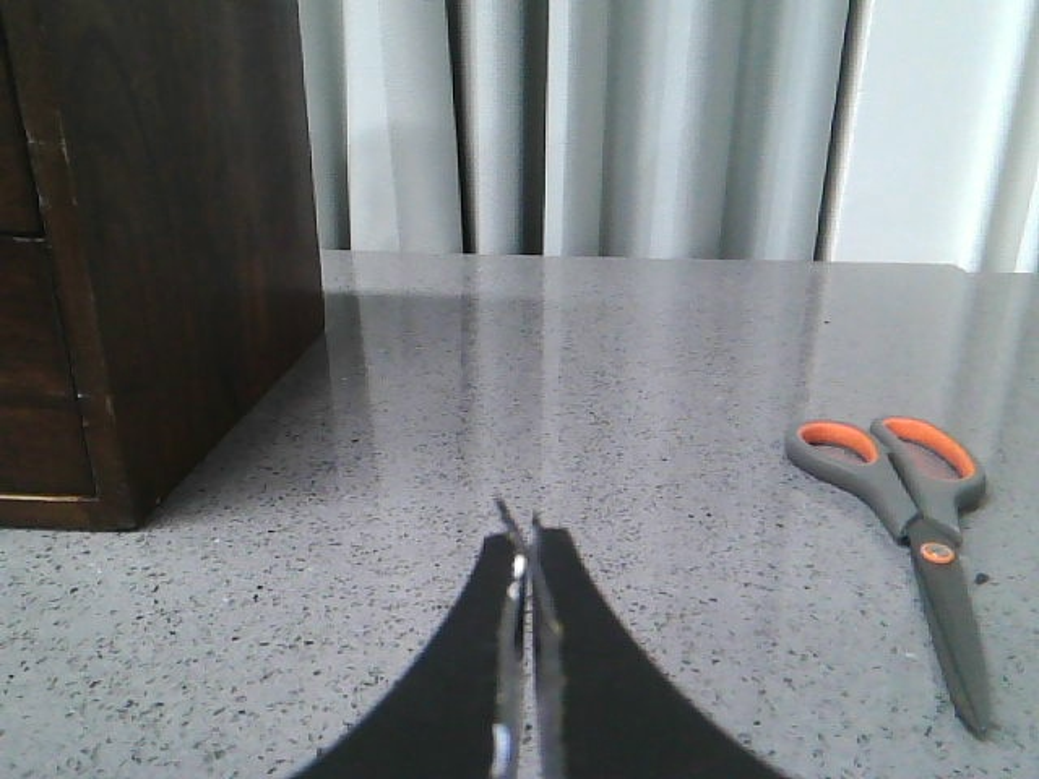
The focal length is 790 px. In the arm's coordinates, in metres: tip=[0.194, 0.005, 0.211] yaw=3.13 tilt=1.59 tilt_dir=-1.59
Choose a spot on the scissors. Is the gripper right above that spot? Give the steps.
Scissors: pixel (929, 529)
Where the gripper would land: below the image
Gap right in the image ≈ 0.152 m
Gap up in the image ≈ 0.162 m
Image right, in the arm's axes = (cos(yaw), sin(yaw)) = (cos(3.13), sin(3.13)) = (-1.000, 0.012)
Image up, in the arm's axes = (-sin(yaw), cos(yaw)) = (-0.012, -1.000)
Move = gap right · image right + gap up · image up = 0.152 · (-1.000, 0.012) + 0.162 · (-0.012, -1.000) = (-0.154, -0.160) m
Target = tip + move = (0.194, 0.005) + (-0.154, -0.160) = (0.040, -0.155) m
Distance to move = √((-0.154)² + (-0.160)²) = 0.222 m
Lined up (within 0.02 m)? 0.222 ≥ 0.02, so no
